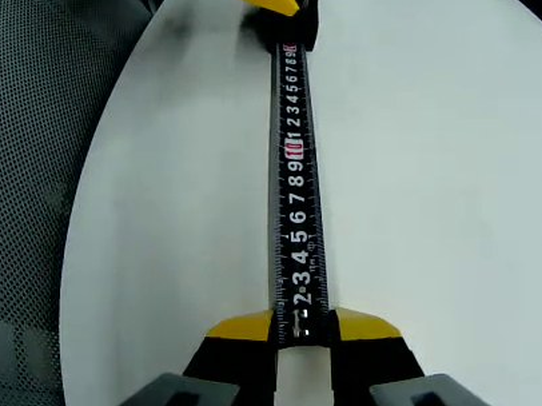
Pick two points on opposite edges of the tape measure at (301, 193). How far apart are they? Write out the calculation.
Physical size ≈ 2.4 cm
Edges: (272, 196), (320, 192)
Size in the image = √((320 − 272)² + (196 − 192)²) = 48 px
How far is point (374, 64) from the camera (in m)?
0.21
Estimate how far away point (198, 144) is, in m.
0.18
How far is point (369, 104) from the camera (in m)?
0.19
